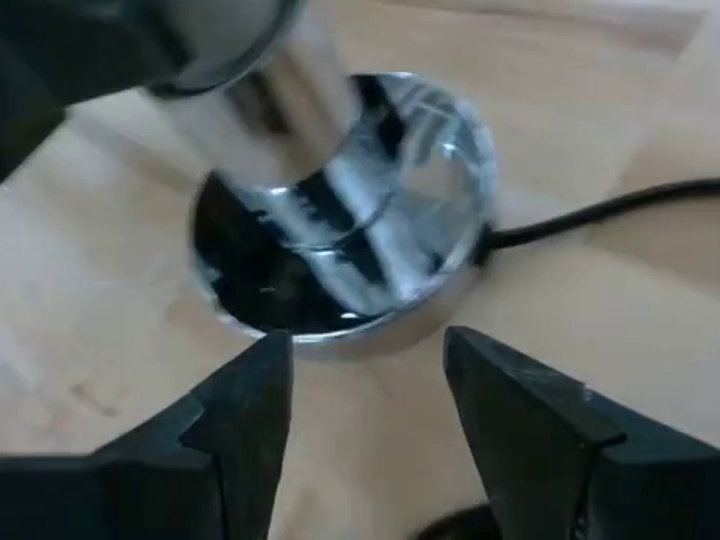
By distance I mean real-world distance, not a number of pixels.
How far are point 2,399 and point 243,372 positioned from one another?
0.530 feet

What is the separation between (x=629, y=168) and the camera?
0.142 m

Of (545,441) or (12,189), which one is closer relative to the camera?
(545,441)

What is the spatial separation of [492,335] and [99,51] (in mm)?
110

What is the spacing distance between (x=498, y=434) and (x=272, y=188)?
7.6cm

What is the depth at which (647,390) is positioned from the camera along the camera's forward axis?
4.55 inches

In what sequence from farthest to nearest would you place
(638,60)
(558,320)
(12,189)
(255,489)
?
1. (12,189)
2. (638,60)
3. (558,320)
4. (255,489)

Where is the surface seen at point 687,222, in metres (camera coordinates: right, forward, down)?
(0.084, 0.130, -0.012)

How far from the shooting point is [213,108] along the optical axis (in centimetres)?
9.8

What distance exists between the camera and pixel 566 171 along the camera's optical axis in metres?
0.148

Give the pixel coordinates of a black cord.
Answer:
[633,201]

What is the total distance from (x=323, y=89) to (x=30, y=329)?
0.167 metres

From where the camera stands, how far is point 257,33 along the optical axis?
0.293ft

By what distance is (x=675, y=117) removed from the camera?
144 mm

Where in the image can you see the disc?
[350, 225]

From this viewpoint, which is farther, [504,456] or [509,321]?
[509,321]

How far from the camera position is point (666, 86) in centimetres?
15.0

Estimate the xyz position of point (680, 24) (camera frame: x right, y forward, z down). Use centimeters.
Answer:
(10.0, 15.8, -7.7)

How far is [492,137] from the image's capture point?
6.38 inches
